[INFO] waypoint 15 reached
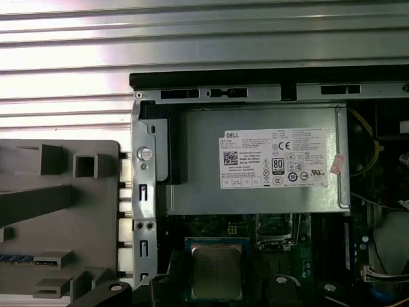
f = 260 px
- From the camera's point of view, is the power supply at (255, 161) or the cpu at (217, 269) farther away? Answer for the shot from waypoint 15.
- Checking the cpu at (217, 269) against the power supply at (255, 161), the farther from the camera turns out to be the power supply.
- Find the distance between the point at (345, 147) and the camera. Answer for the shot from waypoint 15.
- Along the camera's viewing axis, the point at (345, 147) is 19.1 cm out.
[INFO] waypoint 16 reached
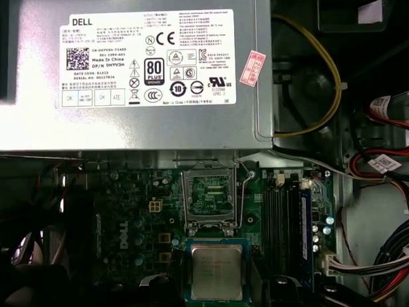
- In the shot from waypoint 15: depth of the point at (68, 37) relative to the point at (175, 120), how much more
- Along the optical axis, the point at (68, 37) is offset behind the point at (175, 120) by 17.7 cm.
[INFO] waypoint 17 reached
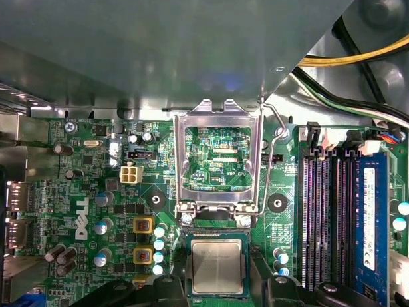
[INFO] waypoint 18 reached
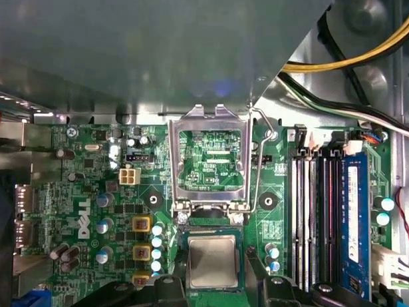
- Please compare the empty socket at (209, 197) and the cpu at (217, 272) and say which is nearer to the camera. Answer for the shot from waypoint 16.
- For the empty socket at (209, 197) versus the cpu at (217, 272), closer to the camera is the cpu.
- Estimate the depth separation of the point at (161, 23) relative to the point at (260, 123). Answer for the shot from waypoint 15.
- Along the viewing axis, the point at (161, 23) lies beyond the point at (260, 123) by 16.8 cm.
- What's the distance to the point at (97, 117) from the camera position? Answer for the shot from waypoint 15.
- The range from the camera to the point at (97, 117) is 35.8 cm.
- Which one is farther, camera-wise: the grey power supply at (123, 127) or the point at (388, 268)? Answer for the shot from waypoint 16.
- For the grey power supply at (123, 127) versus the point at (388, 268), the deeper object is the point at (388, 268).
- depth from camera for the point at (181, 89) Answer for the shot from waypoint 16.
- In camera coordinates, the point at (181, 89) has a depth of 11.5 cm.
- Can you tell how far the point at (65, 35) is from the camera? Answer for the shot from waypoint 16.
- The point at (65, 35) sits 11.6 cm from the camera.
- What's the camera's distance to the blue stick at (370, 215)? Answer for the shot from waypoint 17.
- Measured from the camera, the blue stick at (370, 215) is 14.1 cm away.
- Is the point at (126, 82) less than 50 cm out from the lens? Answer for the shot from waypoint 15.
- Yep
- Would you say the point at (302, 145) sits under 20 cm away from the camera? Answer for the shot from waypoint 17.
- Yep
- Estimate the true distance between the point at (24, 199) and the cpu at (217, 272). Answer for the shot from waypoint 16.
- distance from the point at (24, 199) to the cpu at (217, 272) is roughly 13.1 cm
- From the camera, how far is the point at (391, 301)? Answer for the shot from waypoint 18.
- Along the camera's viewing axis, the point at (391, 301) is 15.0 cm out.
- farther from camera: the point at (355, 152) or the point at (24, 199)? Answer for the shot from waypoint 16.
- Seen from the camera, of the point at (355, 152) and the point at (24, 199) the further one is the point at (355, 152).
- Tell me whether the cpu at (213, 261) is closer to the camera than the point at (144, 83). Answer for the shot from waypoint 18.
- Nope
